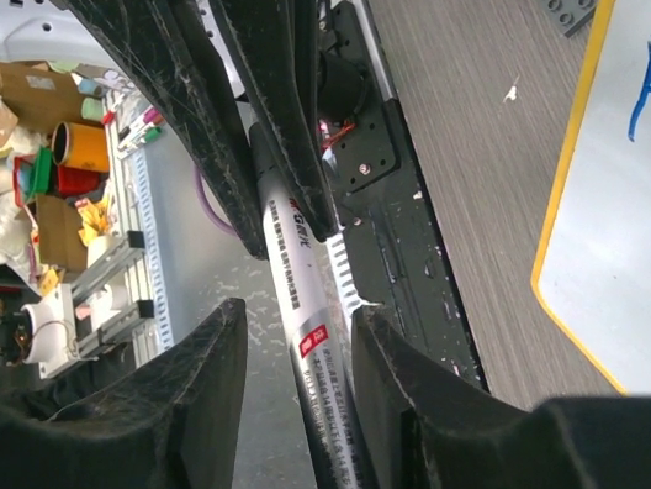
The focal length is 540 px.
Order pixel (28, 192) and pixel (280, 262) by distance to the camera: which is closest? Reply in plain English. Should be pixel (280, 262).
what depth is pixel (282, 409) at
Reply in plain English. Roughly 60.6 centimetres from the viewpoint.
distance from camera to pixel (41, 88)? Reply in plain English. Depth: 273.9 centimetres.
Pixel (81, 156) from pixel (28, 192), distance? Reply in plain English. Roughly 36.3 centimetres.
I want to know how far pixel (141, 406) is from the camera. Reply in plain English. Its depth is about 7.4 centimetres.
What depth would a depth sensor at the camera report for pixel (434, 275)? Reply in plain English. Its depth is about 48.0 centimetres.
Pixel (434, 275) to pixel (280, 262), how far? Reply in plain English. Around 38.0 centimetres.
